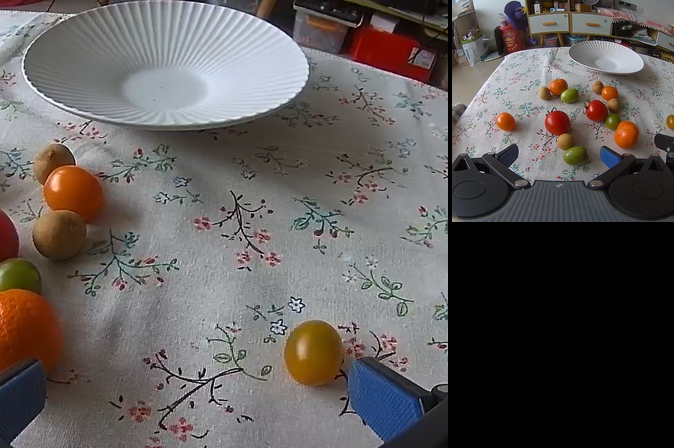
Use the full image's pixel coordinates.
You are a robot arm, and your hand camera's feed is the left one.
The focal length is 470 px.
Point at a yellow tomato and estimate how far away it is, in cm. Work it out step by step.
Location: (312, 352)
Edge pixels: (314, 320), (314, 387)
Apparent size = 387 - 320 = 67 px
Physical size ≈ 3.1 cm
Depth = focal length × physical size / apparent size = 470 × 3.1 / 67 = 21.7 cm
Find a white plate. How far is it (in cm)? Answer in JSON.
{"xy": [100, 46], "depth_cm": 36.1}
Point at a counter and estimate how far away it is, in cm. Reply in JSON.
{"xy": [422, 216], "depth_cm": 29.7}
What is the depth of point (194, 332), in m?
0.229
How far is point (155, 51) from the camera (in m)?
0.375
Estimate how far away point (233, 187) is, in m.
0.295
